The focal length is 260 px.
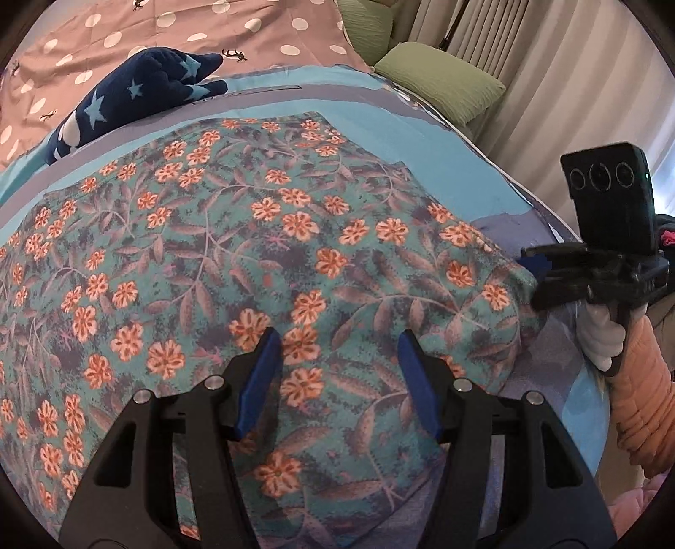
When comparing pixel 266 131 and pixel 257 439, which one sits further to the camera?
pixel 266 131

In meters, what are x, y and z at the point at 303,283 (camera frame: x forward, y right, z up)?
(0.124, -0.016, -0.007)

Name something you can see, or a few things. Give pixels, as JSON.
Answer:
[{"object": "dark blue star-patterned garment", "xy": [139, 93]}, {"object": "pink dotted sheet", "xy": [168, 28]}]

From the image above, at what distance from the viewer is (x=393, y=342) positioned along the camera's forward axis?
0.115m

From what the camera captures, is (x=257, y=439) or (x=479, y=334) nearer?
(x=257, y=439)

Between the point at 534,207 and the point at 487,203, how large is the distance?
1.005 feet

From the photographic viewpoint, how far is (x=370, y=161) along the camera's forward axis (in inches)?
7.70

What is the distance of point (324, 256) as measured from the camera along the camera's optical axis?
0.135 m

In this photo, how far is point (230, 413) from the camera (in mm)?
63

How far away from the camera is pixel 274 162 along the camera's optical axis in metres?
0.184

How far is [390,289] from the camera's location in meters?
0.127

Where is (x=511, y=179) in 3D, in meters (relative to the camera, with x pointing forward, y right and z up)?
(0.532, 0.455, 0.232)

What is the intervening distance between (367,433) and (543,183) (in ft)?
4.002

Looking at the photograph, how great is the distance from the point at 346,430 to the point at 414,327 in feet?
0.191

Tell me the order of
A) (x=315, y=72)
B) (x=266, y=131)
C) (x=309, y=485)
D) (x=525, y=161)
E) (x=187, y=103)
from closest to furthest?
(x=309, y=485) → (x=266, y=131) → (x=187, y=103) → (x=315, y=72) → (x=525, y=161)

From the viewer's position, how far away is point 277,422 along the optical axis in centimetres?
8.7

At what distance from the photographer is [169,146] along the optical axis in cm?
17.5

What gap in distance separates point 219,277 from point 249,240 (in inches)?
1.10
